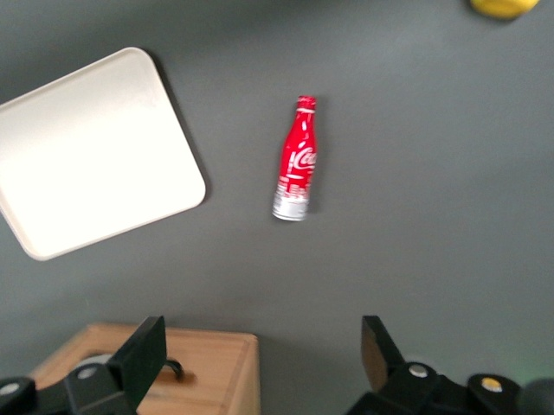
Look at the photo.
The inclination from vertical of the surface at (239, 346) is 1°.
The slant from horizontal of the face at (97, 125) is 1°.
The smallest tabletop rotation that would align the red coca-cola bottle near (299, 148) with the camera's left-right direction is 80°.
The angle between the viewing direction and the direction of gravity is 16°.
